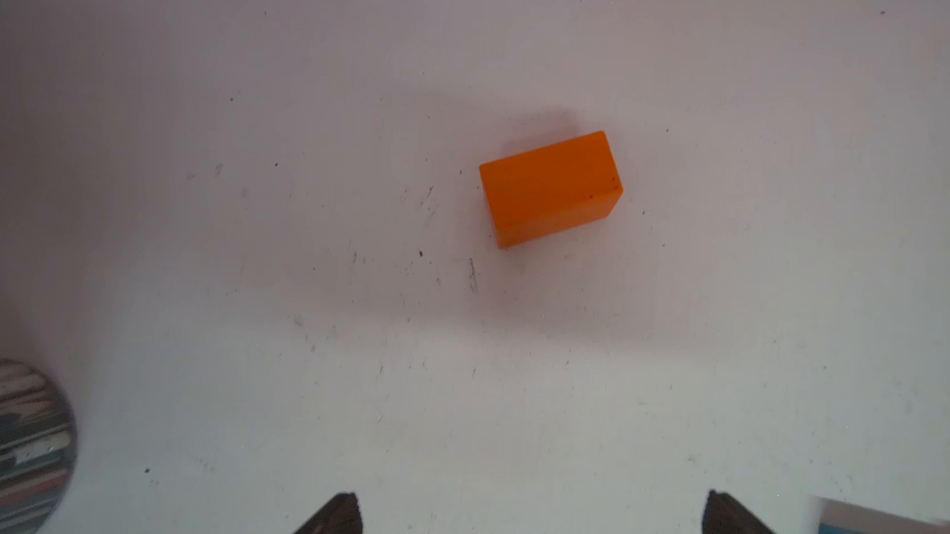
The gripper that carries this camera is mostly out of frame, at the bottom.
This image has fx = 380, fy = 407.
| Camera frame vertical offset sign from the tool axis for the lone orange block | Up |
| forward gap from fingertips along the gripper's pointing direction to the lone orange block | 108 mm |
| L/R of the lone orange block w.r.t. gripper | Right |
